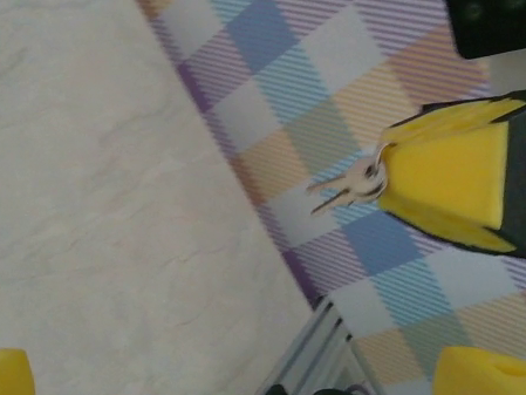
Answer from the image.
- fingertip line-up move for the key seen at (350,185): right 41 millimetres; up 8 millimetres
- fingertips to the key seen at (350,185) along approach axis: 73 millimetres
